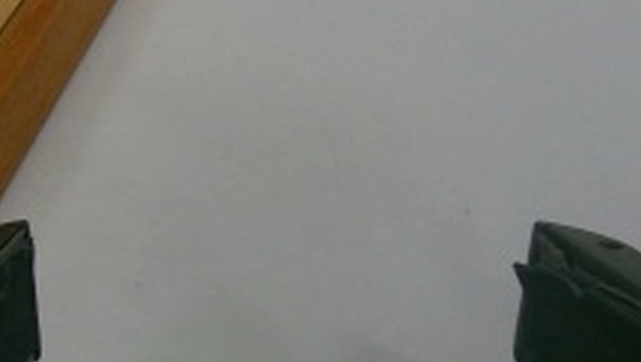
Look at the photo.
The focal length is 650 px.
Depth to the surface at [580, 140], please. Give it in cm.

16.7 centimeters.

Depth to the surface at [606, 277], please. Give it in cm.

8.2 centimeters.

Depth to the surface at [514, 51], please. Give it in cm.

18.4 centimeters.

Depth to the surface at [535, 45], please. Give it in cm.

18.6 centimeters.

